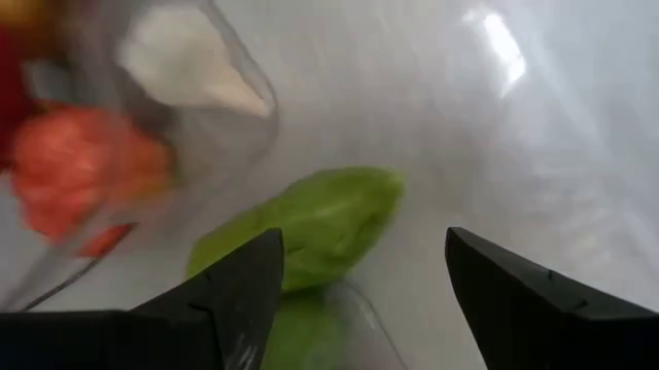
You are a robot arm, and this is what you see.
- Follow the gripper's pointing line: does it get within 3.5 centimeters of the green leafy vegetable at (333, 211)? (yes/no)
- yes
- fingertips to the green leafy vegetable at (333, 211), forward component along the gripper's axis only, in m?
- roughly 0.052 meters
